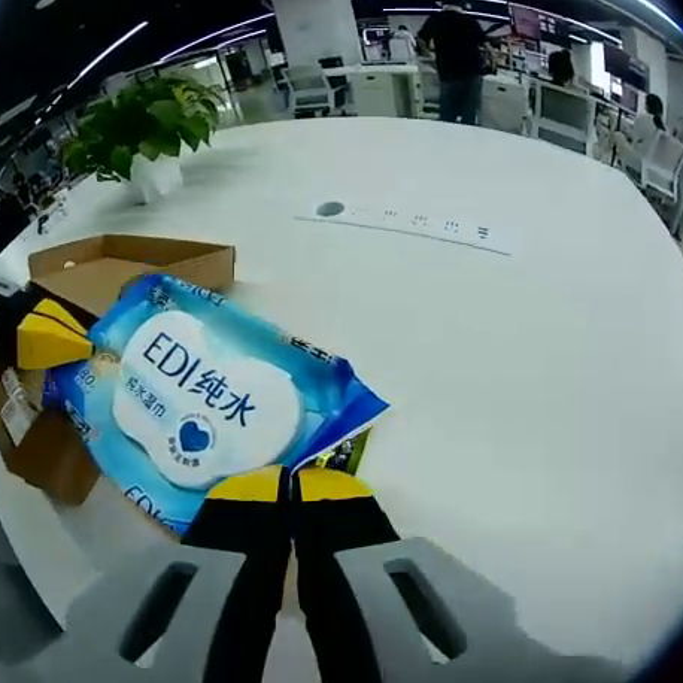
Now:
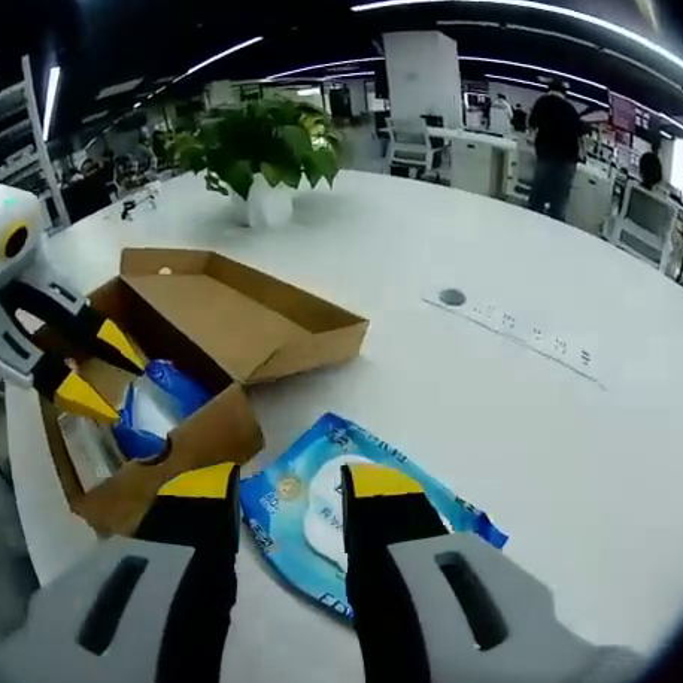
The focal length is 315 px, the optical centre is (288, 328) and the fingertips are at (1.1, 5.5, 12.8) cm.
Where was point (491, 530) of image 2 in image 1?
[356, 385]
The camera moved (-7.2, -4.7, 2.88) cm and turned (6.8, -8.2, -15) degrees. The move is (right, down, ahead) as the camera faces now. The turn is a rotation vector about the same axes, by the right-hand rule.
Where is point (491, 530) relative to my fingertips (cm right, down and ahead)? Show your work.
In image 1: (356, 385)
Lens distortion: too large to triangulate
Depth ≈ 14.3 cm
Right of the camera ≈ 13.3 cm
Down from the camera ≈ 13.3 cm
From the fingertips = (right, down, depth) - fingertips = (13.3, 13.3, 14.3) - (1.1, 5.5, 12.8) = (12.2, 7.8, 1.5) cm
Between the fingers? no
